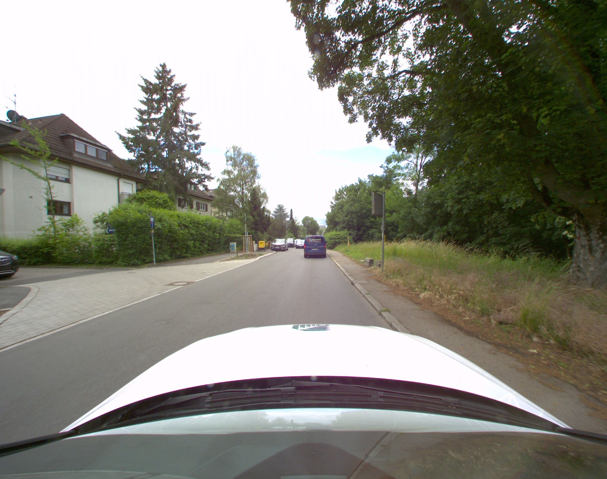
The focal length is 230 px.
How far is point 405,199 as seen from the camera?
24757 mm

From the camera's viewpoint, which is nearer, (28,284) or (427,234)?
(28,284)

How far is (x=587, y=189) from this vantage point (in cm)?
518

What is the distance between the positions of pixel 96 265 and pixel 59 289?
821 centimetres

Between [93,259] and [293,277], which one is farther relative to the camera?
[93,259]

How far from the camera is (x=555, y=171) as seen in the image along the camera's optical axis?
5.35 m

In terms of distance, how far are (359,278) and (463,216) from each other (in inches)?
578

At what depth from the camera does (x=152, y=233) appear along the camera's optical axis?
13.9 meters

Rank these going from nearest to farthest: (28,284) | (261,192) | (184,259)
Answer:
(28,284) → (184,259) → (261,192)

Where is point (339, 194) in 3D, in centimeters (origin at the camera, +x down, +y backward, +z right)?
(-1256, -6579, 909)

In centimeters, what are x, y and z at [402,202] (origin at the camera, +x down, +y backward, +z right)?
(-378, -2445, 1017)

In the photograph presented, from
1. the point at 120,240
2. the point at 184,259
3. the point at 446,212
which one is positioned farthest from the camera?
the point at 446,212

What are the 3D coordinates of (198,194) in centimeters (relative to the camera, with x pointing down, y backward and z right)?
(-730, -3792, -1826)

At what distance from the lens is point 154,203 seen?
19048 millimetres

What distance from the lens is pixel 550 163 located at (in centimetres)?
548

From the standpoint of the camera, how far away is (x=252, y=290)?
22.2 feet

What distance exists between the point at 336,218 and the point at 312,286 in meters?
34.0

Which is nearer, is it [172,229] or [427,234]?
[172,229]

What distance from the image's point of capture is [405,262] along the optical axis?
344 inches

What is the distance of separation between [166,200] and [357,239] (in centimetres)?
2737

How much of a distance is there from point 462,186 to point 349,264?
11.1 m

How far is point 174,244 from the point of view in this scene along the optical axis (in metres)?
16.6

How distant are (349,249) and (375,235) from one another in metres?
8.40
